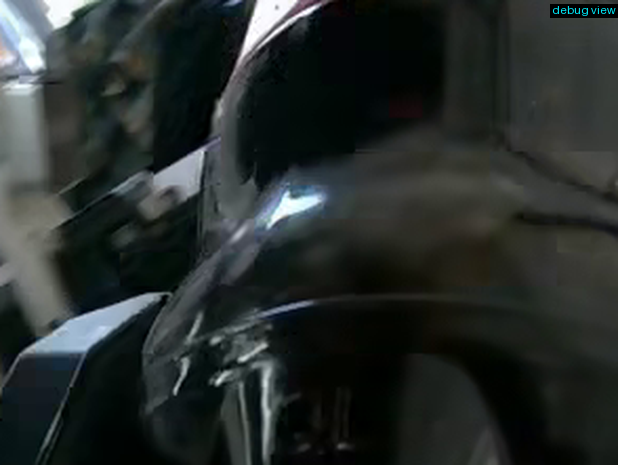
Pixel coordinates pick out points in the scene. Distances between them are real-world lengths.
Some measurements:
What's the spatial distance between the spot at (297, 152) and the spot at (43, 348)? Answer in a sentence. Taking depth into account, the spot at (297, 152) and the spot at (43, 348) are 29 mm apart.
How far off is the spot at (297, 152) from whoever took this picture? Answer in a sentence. The camera's distance to the spot at (297, 152) comes out to 80 mm.
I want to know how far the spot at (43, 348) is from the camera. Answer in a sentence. The camera is separated from the spot at (43, 348) by 73 mm.
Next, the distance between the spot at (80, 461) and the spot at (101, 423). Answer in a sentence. The 3D distance between the spot at (80, 461) and the spot at (101, 423) comes to 4 mm.
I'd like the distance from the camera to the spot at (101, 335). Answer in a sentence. Seen from the camera, the spot at (101, 335) lies at a depth of 72 mm.
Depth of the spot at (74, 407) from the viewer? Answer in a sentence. The camera is separated from the spot at (74, 407) by 67 mm.
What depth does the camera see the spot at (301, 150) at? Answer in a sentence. The spot at (301, 150) lies at roughly 79 mm from the camera.
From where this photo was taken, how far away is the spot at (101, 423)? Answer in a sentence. From the lens, the spot at (101, 423) is about 69 mm away.
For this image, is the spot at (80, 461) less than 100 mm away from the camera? yes
